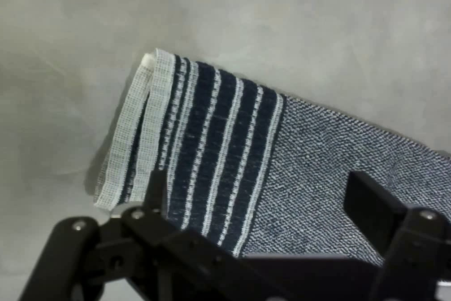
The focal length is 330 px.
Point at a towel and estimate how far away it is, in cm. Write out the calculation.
Pixel: (257, 150)
Opposite edges: (269, 252), (321, 107)
Size in pixels = √((321 - 269)² + (252 - 107)²) = 154 px
True size ≈ 13.6 cm
Depth = focal length · true size / size in pixels = 330 · 13.6 / 154 = 29.1 cm
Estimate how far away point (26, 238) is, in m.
0.24
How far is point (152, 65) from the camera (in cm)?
23.1
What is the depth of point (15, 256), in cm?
24.0
